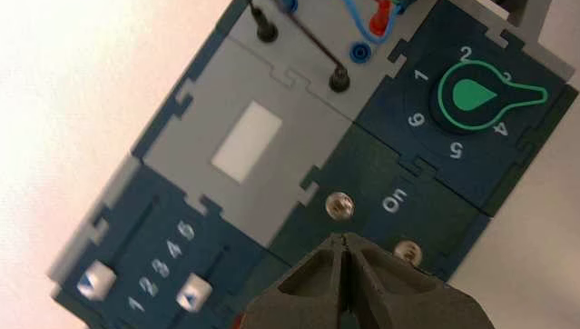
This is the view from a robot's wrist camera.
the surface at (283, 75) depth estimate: 26 centimetres.
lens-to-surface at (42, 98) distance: 36 centimetres.
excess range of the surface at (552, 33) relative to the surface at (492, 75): 10 centimetres.
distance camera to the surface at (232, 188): 26 centimetres.
